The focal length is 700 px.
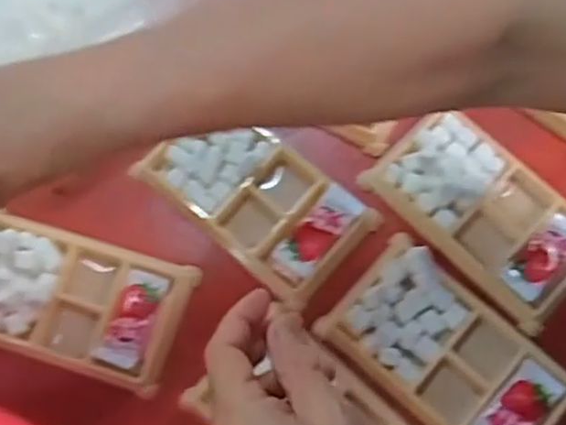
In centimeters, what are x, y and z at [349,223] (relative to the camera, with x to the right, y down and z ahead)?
(4.0, 0.6, 41.8)

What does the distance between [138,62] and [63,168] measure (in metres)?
0.052

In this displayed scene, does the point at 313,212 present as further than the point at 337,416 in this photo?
Yes

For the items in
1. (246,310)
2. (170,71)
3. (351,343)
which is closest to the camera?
(170,71)

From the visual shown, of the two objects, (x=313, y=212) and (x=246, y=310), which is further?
(x=313, y=212)

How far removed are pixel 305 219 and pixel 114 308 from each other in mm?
124

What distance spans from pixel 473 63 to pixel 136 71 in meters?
0.134

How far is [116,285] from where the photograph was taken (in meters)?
0.412

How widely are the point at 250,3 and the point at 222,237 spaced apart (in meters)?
0.169

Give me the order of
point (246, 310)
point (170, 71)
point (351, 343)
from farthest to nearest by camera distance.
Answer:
point (351, 343), point (246, 310), point (170, 71)

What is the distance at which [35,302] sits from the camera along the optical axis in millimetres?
400

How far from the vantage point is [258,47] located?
275 mm

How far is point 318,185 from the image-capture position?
42.8 centimetres

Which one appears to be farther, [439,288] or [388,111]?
[439,288]

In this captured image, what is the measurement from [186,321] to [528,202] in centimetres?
22.0

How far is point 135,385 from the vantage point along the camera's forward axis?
39.3 cm

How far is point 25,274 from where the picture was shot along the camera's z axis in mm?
407

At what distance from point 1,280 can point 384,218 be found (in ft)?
0.754

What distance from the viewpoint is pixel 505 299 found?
0.405 meters

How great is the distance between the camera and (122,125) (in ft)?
0.919

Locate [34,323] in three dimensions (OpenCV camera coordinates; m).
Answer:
(-0.146, 0.065, 0.406)

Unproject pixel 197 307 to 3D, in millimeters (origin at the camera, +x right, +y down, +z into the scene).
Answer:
(-51, 57, 415)

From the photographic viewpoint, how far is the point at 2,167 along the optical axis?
27.3cm
